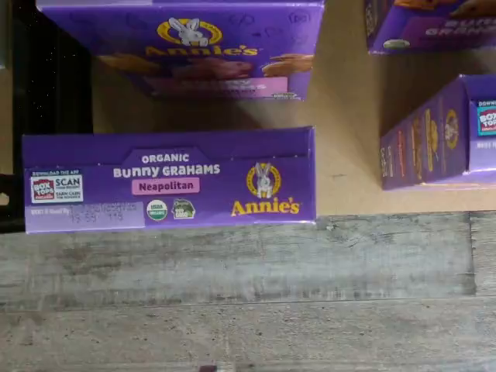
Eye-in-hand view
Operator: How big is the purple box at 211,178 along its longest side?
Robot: 13 cm
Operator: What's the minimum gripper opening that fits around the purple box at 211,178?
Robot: 4 cm
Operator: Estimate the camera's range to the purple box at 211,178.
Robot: 21 cm
